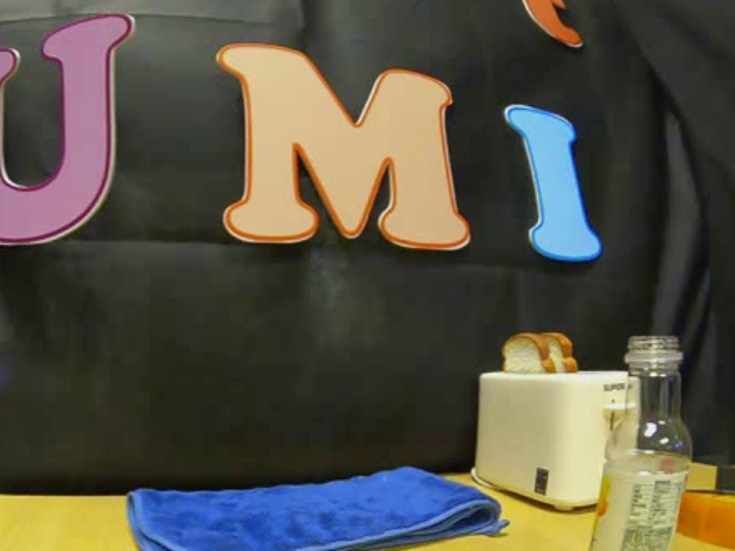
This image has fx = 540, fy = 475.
Input: I'd like to know which is nearer the camera: point x=147, y=135 or point x=504, y=300. Answer in a sentence.
Output: I'd say point x=147, y=135.
Input: Okay, point x=395, y=230 versus point x=589, y=188: which one's closer to the camera? Answer in a sentence.
Output: The nearer one is point x=395, y=230.
Input: Which one is more in the foreground, point x=639, y=476 or point x=412, y=39? Tell me briefly.
Output: Should be point x=639, y=476.
Input: Depth estimate for point x=500, y=325, please. Tell me briefly.
Output: 72.8 cm.
Input: Point x=589, y=188 is how far from point x=500, y=325? Tell me briefly.
Output: Just about 33.1 cm.
